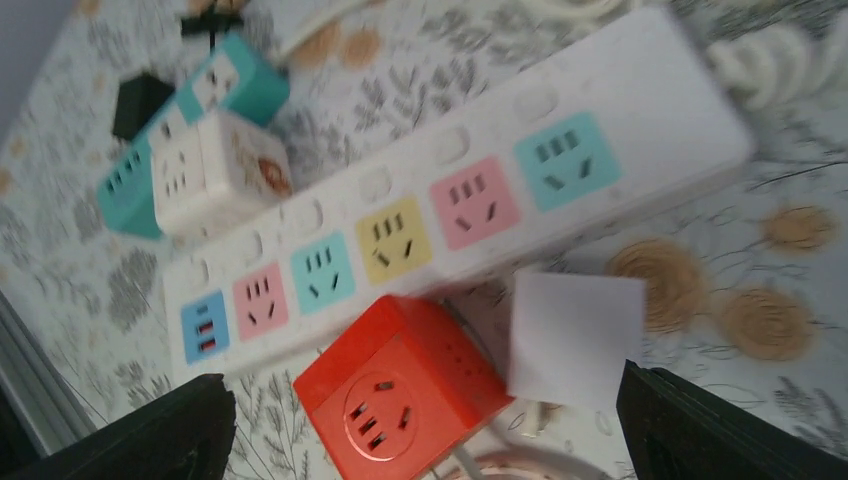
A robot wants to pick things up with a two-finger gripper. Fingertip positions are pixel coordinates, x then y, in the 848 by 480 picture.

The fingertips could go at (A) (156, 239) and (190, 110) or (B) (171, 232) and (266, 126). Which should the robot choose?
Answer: B

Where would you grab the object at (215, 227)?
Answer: [[220, 248], [254, 106]]

